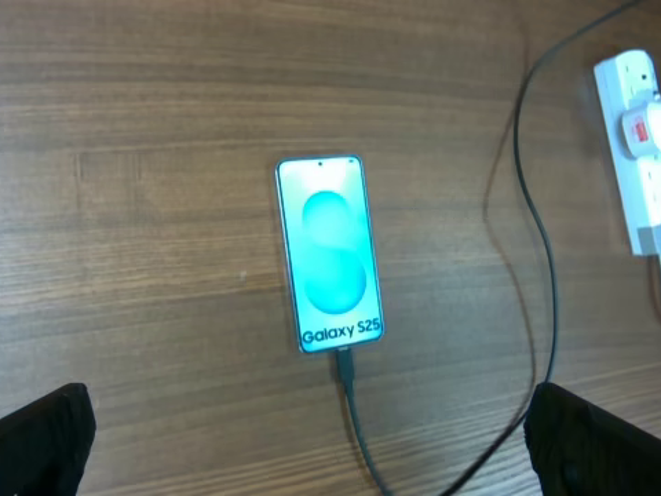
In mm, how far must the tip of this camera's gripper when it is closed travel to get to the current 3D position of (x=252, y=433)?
253

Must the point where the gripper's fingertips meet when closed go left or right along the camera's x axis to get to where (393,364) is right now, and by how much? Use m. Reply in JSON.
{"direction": "right", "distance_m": 0.056}

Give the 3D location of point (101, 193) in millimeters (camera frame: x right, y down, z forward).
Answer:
(-154, -37, 293)

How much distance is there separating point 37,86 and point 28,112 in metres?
0.02

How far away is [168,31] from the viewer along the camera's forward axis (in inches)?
12.40

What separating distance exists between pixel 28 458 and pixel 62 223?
251mm

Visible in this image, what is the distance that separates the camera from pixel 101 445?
0.28 metres

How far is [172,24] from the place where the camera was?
12.45 inches

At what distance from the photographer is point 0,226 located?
0.27 metres

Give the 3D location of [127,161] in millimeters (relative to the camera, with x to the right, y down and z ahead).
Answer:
(-139, -59, 300)

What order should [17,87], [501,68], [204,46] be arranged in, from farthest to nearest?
[501,68] → [204,46] → [17,87]

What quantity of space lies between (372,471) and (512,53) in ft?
1.30

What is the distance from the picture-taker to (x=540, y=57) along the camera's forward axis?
444mm

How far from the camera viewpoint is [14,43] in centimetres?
27.9

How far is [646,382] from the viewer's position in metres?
0.47

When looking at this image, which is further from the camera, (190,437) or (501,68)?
(501,68)

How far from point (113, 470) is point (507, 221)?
37.5 cm

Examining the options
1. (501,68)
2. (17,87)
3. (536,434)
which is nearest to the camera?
(536,434)

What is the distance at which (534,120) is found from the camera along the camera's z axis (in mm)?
437

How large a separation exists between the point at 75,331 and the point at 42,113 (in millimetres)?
144

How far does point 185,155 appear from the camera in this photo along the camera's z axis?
12.39 inches

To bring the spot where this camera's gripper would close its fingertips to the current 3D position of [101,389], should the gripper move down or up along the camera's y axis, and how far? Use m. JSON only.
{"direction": "down", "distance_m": 0.059}

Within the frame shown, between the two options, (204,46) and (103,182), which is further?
(204,46)

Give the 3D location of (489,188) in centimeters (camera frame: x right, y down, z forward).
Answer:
(14.4, -5.5, 41.1)

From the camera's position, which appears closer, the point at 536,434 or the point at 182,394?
the point at 536,434

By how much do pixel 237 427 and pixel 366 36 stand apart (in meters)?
0.33

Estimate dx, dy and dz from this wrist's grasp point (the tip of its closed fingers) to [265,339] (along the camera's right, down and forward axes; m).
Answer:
(-0.044, 0.034, 0.233)
